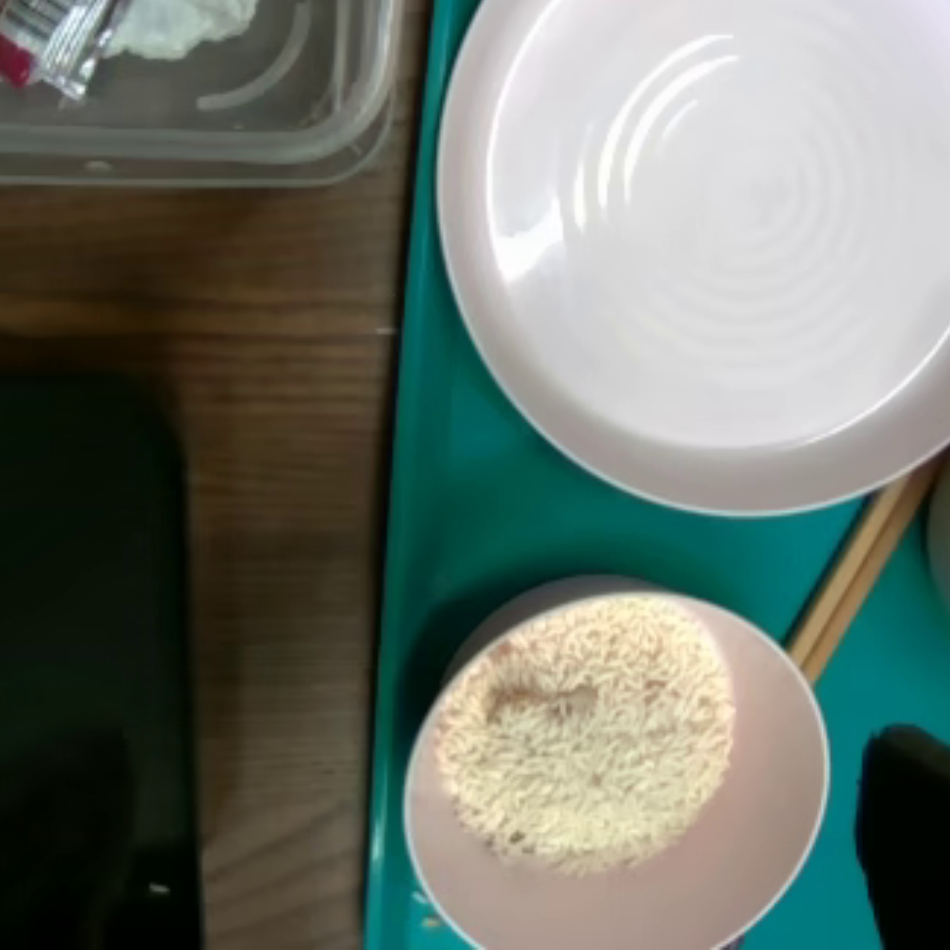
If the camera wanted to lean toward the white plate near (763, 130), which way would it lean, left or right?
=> Right
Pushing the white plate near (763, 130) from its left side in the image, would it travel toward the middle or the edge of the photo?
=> The edge
